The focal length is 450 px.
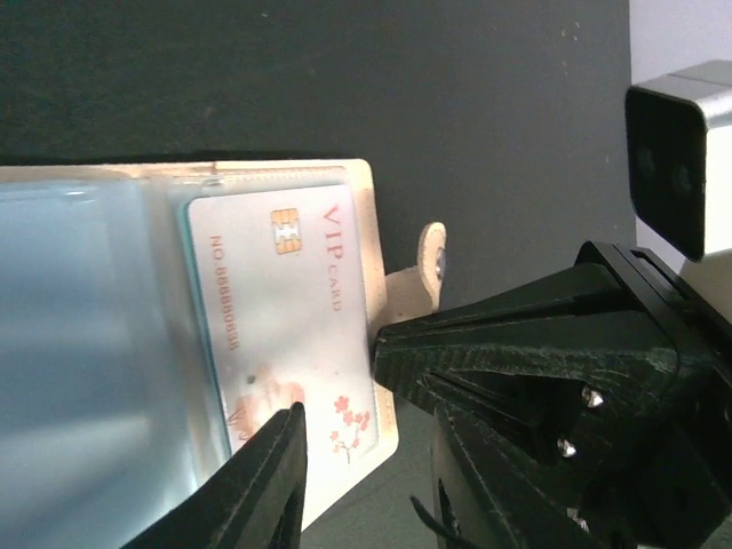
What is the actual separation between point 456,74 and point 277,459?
7.28 inches

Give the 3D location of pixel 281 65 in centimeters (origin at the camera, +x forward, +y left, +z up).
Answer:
(12.6, 2.4, 6.0)

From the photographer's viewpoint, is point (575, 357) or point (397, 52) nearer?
point (575, 357)

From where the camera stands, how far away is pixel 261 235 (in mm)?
115

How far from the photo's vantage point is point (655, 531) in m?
0.121

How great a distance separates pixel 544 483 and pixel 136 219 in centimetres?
13.8

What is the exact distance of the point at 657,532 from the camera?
0.121 meters

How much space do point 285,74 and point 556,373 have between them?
0.371 feet

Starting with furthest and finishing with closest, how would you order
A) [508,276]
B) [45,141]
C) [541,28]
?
[541,28] > [508,276] > [45,141]

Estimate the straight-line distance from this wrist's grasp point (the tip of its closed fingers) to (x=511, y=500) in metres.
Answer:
0.042

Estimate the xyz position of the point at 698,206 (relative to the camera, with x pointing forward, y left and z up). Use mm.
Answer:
(113, -84, 18)

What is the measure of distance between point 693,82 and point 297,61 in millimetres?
106

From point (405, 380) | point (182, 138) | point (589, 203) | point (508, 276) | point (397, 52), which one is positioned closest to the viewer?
point (182, 138)

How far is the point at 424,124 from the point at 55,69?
0.423ft

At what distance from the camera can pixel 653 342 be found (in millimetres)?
116

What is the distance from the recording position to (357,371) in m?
0.144

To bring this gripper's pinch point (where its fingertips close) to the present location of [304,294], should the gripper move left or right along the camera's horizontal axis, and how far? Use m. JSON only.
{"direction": "left", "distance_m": 0.018}

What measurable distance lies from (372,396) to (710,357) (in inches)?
3.80

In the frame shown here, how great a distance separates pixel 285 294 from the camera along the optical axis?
0.121 meters

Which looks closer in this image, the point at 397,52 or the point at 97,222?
the point at 97,222

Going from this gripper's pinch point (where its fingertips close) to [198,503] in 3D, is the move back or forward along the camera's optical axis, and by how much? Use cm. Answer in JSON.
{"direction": "back", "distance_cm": 3.9}

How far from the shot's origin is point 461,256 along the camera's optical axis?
8.12 inches

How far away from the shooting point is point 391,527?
0.169 m

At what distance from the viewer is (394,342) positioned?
14.2 cm

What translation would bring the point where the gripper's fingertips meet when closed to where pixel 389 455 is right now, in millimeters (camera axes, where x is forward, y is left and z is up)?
(67, -7, -31)

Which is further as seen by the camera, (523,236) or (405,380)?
(523,236)

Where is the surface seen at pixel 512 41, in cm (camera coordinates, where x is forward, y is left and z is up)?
(24.6, -8.1, 13.1)
